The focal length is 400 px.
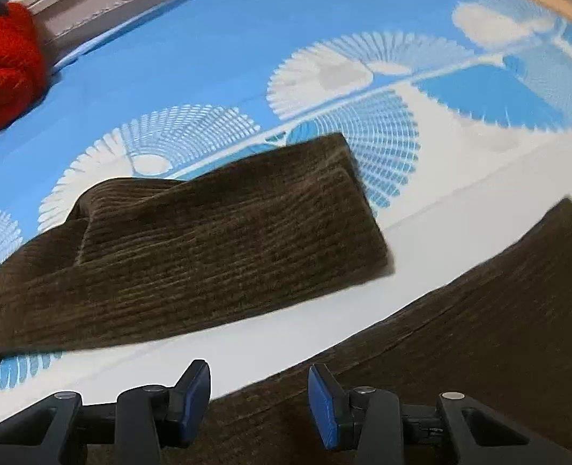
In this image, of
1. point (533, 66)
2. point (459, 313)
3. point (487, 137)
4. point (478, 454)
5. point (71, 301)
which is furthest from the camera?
point (533, 66)

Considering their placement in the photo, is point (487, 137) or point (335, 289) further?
point (487, 137)

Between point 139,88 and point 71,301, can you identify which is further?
point 139,88

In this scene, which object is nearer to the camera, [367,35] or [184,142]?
[184,142]

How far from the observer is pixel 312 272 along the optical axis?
27.9 cm

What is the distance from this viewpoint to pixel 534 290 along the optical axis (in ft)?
0.782

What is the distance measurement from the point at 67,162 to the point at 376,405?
52.0cm

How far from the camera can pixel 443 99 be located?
39.0cm

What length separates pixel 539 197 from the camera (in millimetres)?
288

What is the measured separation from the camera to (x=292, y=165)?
13.59 inches

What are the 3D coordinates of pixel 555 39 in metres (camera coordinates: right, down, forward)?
(0.394, -0.293, 0.439)

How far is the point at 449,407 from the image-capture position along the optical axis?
0.081 meters

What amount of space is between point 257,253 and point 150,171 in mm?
194

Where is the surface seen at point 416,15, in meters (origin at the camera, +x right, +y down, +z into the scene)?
(0.203, -0.340, 0.535)

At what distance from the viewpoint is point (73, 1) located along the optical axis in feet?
3.106

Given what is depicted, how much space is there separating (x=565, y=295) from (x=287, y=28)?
53.3cm

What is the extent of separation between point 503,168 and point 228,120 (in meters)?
0.290

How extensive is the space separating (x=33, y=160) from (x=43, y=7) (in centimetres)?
78.3

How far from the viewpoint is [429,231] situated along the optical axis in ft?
0.958

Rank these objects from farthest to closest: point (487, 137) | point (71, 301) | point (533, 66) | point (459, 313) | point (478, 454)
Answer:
point (533, 66) → point (487, 137) → point (71, 301) → point (459, 313) → point (478, 454)

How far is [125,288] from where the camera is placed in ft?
0.942

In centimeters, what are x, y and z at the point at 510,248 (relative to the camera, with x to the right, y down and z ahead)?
(16.7, 0.8, 26.5)
